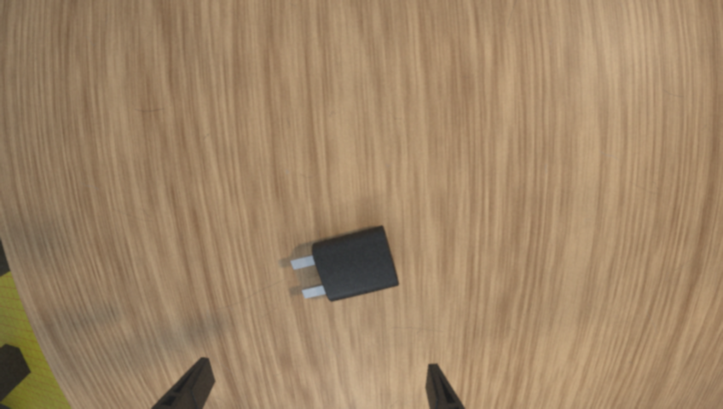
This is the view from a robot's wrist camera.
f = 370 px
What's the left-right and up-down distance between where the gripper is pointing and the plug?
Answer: right 1.1 centimetres; up 0.0 centimetres
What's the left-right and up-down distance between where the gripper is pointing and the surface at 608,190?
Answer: right 19.5 centimetres; up 4.5 centimetres
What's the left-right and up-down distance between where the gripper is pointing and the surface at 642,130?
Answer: right 22.3 centimetres; up 9.1 centimetres
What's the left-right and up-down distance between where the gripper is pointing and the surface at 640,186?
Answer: right 22.8 centimetres; up 4.9 centimetres
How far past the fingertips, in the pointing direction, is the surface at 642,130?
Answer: roughly 11.6 centimetres
